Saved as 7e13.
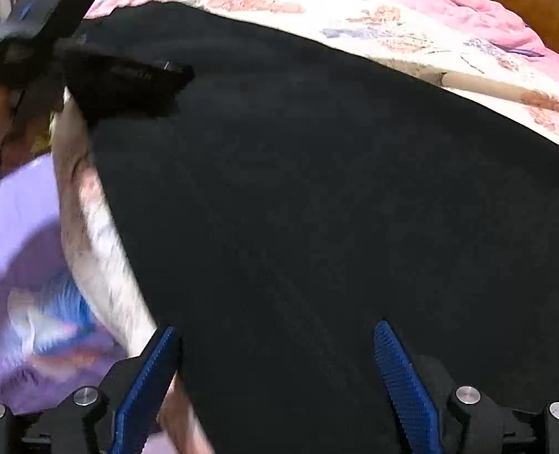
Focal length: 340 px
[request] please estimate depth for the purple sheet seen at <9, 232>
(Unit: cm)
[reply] ~28.4 cm
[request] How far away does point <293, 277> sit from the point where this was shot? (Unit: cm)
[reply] ~13.9 cm
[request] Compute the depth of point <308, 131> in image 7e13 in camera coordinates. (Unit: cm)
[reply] ~20.4 cm
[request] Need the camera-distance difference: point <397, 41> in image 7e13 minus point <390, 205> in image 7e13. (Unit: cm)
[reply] ~20.8 cm
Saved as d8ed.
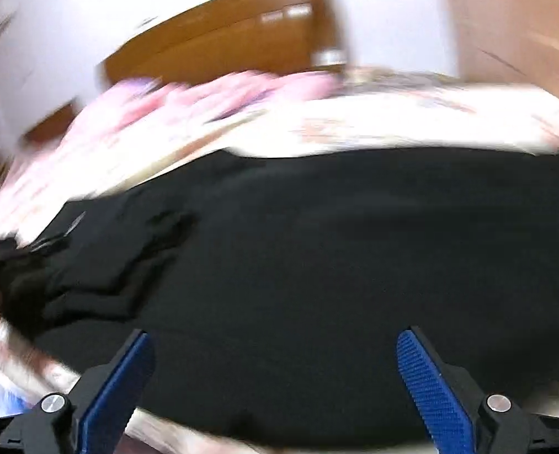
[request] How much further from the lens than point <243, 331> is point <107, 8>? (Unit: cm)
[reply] ~177.3 cm
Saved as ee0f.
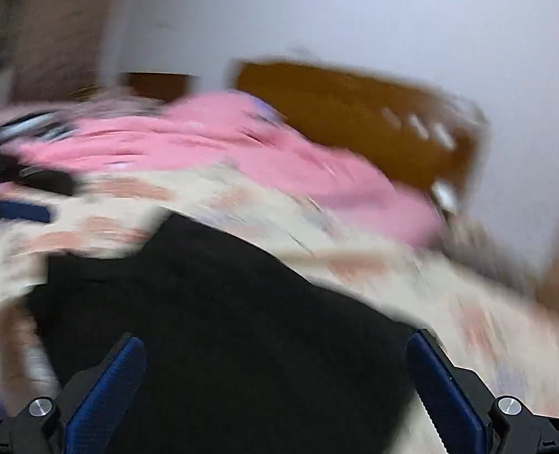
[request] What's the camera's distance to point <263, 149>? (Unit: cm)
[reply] ~140.8 cm
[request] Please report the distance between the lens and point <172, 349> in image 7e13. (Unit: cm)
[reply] ~10.6 cm
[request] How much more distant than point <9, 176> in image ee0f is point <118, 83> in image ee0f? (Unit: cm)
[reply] ~359.2 cm
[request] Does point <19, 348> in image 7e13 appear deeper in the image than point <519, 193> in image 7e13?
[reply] Yes
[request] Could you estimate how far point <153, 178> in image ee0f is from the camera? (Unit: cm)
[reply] ~67.8 cm
